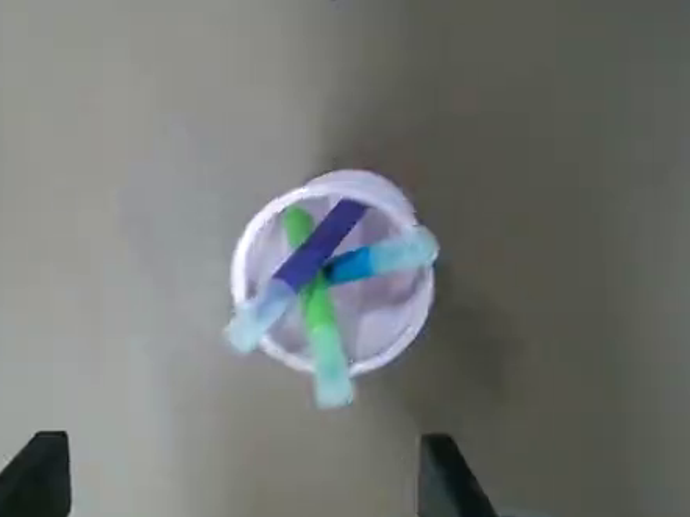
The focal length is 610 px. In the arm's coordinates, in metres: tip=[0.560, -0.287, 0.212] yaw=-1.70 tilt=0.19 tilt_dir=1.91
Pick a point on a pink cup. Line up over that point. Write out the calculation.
Pink cup: pixel (256, 238)
Spot straight below the gripper: (320, 286)
Error right in the picture ≈ -0.027 m
Error up in the picture ≈ 0.028 m
Picture right, in the arm's axes = (cos(yaw), sin(yaw)) = (cos(-1.70), sin(-1.70)) = (-0.129, -0.992)
Picture up, in the arm's axes = (-sin(yaw), cos(yaw)) = (0.992, -0.129)
Move = error right · picture right + error up · picture up = -0.027 · (-0.129, -0.992) + 0.028 · (0.992, -0.129) = (0.031, 0.023) m
Target = tip + move = (0.560, -0.287) + (0.031, 0.023) = (0.591, -0.264) m
Distance to move = √(0.031² + 0.023²) = 0.039 m
Lined up before moving (within 0.02 m)? 0.039 ≥ 0.02, so no
